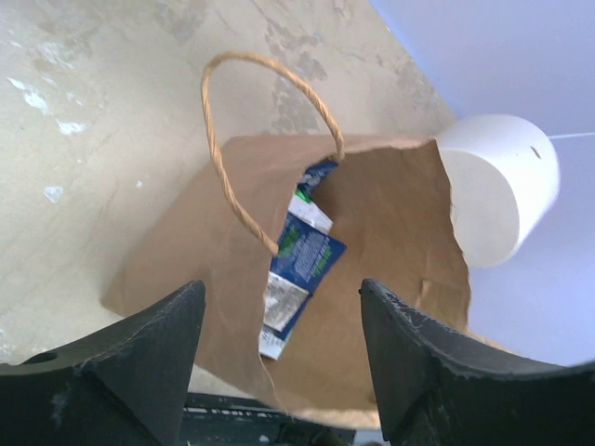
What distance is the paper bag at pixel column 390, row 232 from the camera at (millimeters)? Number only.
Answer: 363
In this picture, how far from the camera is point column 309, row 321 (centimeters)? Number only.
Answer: 40.5
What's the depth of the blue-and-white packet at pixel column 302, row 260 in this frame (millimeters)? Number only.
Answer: 389
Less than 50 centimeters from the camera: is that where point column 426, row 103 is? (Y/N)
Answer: N
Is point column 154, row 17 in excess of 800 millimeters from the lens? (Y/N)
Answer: N
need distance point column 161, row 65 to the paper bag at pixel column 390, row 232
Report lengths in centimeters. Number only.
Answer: 32.9
